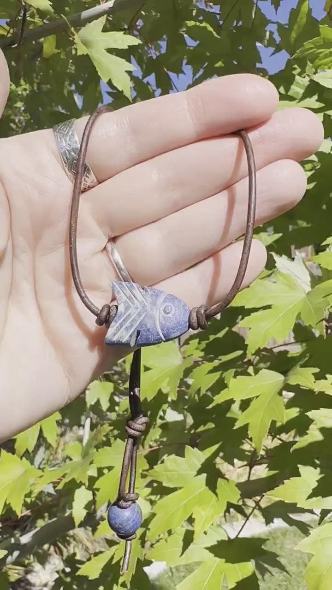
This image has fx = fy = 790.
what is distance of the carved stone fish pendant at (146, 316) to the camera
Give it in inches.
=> 9.4 in.
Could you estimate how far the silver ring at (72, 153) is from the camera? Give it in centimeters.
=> 24.9 cm.
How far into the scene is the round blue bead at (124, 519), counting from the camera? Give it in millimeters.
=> 239 mm.
